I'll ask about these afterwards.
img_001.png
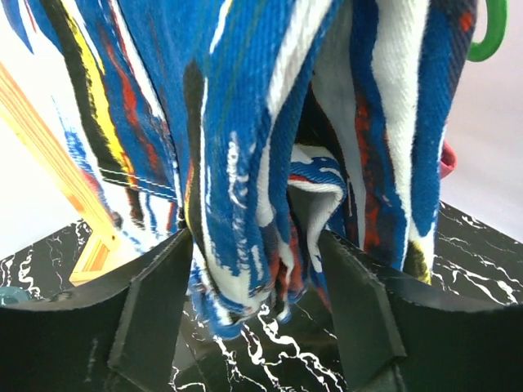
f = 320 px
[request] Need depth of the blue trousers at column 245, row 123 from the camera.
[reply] 7.2 cm
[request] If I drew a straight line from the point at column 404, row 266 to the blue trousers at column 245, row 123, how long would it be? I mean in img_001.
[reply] 8.3 cm
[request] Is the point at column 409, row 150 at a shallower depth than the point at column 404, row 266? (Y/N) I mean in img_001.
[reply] Y
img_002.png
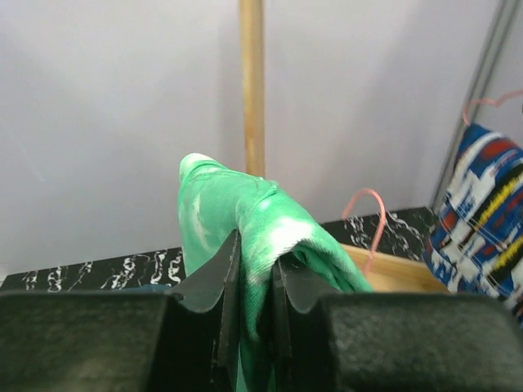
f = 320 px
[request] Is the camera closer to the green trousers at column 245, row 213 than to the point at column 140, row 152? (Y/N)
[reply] Y
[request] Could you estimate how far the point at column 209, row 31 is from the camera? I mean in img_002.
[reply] 54.9 cm
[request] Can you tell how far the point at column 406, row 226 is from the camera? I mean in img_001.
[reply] 10.6 cm
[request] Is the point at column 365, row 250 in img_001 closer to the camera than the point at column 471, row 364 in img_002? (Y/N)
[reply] N
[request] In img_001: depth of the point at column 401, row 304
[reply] 7.0 cm
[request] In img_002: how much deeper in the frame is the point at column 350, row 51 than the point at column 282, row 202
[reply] 50.0 cm
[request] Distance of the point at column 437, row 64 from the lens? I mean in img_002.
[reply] 68.8 cm
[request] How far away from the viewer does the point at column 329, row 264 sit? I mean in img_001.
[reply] 13.7 cm
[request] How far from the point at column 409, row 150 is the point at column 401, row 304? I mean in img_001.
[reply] 4.4 cm
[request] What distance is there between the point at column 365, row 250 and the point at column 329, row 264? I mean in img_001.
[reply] 1.9 cm
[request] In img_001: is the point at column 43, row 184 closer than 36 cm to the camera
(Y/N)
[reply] N
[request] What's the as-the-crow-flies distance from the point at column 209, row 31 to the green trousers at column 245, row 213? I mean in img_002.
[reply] 51.9 cm
